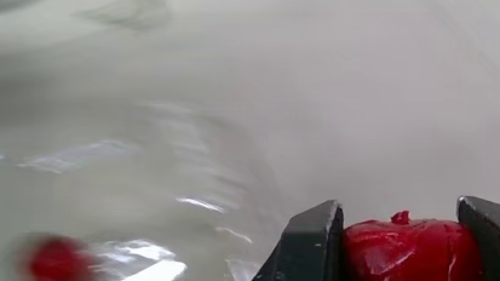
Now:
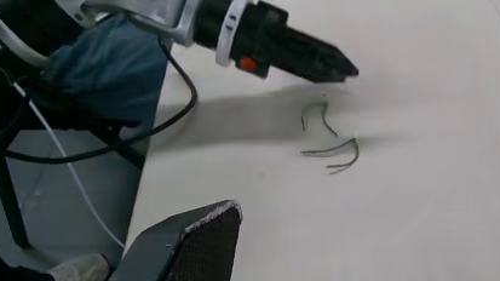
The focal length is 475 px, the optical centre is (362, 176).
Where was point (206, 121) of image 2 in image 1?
out of view
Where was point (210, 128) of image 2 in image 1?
out of view
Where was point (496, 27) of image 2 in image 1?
out of view
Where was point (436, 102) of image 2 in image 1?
out of view
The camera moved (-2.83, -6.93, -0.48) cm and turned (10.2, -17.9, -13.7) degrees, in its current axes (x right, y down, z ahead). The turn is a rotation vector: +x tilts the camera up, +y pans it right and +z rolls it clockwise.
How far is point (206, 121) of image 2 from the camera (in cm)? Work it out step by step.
Match in image 1: out of view, so can't triangulate
Estimated depth ~ 44.8 cm
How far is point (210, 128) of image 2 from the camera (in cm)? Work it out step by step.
Match in image 1: out of view, so can't triangulate
Estimated depth ~ 44.1 cm
